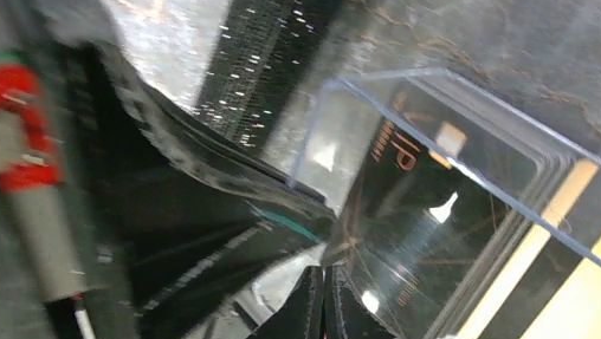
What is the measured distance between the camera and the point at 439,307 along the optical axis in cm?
18.0

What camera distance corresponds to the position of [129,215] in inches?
4.81

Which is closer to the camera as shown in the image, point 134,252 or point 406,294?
point 134,252

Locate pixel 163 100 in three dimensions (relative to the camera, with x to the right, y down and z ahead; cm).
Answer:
(-3.4, -1.7, 13.2)

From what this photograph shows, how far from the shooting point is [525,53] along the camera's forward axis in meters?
0.168

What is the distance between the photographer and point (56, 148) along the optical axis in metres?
0.079

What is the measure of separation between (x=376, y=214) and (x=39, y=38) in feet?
0.427

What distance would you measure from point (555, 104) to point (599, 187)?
30 mm

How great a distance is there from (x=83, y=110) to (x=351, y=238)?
0.393 ft

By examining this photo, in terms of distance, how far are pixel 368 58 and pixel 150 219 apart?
123 millimetres

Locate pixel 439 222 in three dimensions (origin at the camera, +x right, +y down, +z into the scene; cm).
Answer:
(4.8, 1.8, 17.1)

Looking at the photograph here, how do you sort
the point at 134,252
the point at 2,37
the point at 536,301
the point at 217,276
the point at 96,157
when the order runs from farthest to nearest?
the point at 536,301 → the point at 217,276 → the point at 134,252 → the point at 96,157 → the point at 2,37

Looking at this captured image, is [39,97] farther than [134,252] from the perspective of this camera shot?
No

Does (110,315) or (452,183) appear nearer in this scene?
(110,315)

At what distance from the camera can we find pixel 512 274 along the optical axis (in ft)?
0.568

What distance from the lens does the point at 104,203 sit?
100 millimetres

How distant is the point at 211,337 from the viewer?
1.219 feet

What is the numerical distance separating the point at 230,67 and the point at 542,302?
151 mm

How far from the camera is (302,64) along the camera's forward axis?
0.716ft

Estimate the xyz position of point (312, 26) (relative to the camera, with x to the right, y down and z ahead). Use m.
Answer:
(0.005, -0.054, 0.200)

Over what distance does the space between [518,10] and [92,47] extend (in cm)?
13.8

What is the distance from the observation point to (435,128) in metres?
0.164

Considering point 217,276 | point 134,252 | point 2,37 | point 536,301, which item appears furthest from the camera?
point 536,301
